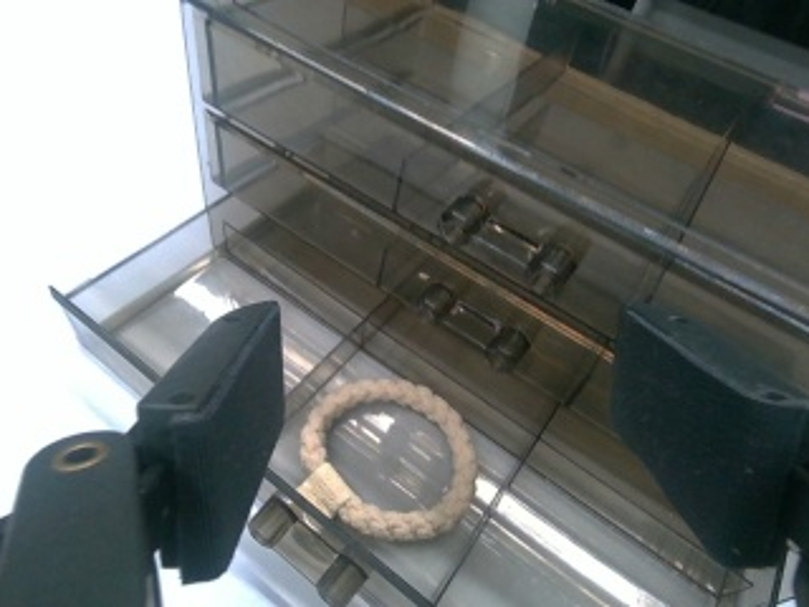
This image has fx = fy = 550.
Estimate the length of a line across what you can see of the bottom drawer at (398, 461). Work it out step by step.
Actual size ≈ 9.6 cm
Endpoints: (291, 562), (550, 320)
Apparent size = sqrt((550 - 291)^2 + (562 - 320)^2) = 354 px
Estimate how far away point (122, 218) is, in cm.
24.0
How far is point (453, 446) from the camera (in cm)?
18.6
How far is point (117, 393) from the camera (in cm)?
18.6
